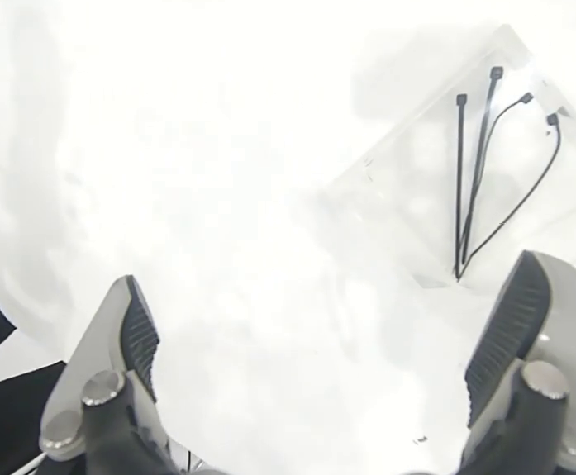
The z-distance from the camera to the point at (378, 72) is 0.190 meters.
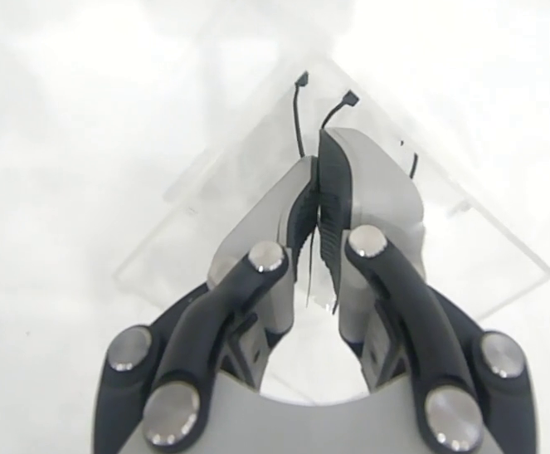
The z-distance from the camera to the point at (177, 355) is 0.074 meters.
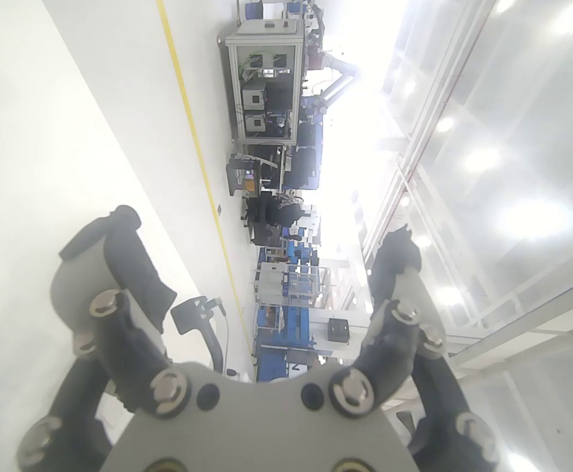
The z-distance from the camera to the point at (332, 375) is 0.069 meters.
